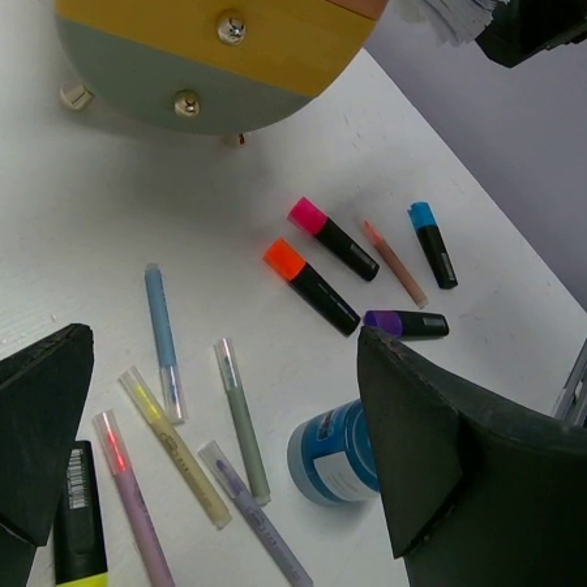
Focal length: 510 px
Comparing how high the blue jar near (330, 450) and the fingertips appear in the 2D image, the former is lower.
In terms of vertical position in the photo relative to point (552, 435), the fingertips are further up.
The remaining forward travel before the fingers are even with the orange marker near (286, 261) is 22 cm.
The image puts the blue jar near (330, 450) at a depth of 34 cm.
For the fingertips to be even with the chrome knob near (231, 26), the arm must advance 28 cm.
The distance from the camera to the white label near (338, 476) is 33 cm.
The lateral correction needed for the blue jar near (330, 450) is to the right.
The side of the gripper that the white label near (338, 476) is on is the right.
